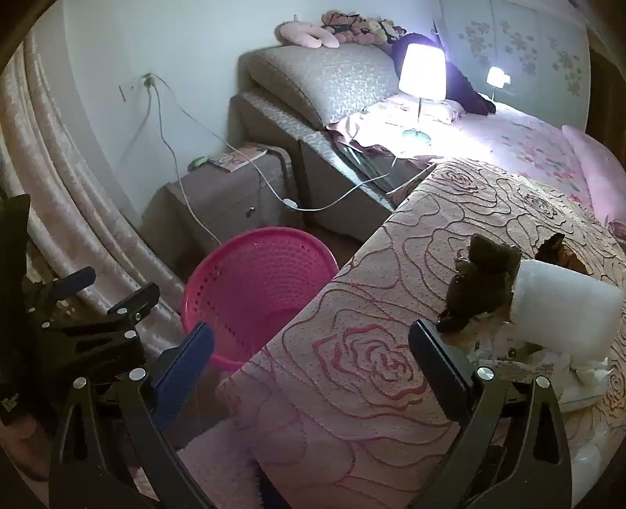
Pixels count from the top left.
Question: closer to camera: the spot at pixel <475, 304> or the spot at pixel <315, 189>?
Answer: the spot at pixel <475, 304>

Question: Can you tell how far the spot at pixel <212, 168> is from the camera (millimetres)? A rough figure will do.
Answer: 890 mm

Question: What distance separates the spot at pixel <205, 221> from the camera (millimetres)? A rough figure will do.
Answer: 777 mm

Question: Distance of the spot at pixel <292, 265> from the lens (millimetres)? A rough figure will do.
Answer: 371 mm

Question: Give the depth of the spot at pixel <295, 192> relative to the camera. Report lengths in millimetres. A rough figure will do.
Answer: 991 mm

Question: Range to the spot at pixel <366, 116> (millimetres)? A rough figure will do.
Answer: 861 mm

